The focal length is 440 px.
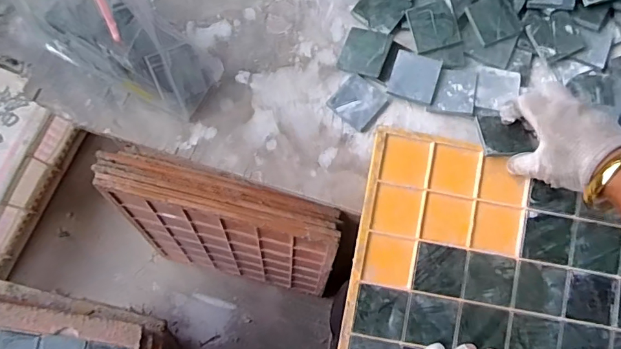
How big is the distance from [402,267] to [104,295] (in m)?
0.670

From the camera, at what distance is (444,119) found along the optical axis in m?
0.481

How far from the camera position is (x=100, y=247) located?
2.900 feet

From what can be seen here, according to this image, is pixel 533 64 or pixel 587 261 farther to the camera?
pixel 533 64

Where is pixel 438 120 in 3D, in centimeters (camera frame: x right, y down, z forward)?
(14.1, -5.8, 48.1)

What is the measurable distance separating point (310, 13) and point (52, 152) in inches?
23.46

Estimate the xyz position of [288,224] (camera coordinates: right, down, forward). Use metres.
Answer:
(-0.027, 0.068, 0.583)

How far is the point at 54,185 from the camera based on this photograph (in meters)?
0.880

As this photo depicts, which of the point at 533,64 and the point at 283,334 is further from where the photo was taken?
the point at 283,334

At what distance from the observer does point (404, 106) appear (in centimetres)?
48.6

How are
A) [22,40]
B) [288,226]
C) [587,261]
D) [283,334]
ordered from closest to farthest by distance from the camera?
[587,261] < [22,40] < [288,226] < [283,334]

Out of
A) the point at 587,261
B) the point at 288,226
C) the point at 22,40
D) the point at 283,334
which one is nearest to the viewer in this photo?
the point at 587,261

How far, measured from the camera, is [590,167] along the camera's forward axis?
0.348 m

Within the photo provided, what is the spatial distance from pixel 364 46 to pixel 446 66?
0.091 m

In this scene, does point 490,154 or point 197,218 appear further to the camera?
point 197,218

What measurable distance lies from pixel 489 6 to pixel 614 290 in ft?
1.070

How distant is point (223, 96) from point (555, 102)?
32.7 cm

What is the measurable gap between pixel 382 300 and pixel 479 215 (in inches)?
5.19

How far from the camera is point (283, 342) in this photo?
2.759 ft

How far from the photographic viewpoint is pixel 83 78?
482 mm

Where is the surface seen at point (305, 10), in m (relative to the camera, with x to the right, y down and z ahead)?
(-0.003, -0.182, 0.516)

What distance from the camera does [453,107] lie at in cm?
47.0

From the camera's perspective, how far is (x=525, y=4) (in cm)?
50.1
